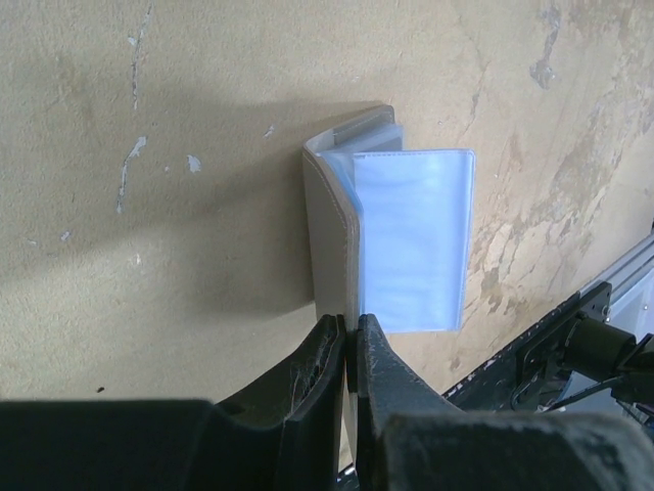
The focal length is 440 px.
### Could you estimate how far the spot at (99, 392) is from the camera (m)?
0.191 metres

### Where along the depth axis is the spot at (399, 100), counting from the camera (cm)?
24.1 centimetres

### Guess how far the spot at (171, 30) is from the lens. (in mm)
168 millimetres

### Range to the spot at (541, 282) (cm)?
41.7 centimetres

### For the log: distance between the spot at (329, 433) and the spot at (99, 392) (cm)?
13.4 centimetres

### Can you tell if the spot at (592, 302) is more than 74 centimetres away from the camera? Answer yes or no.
no

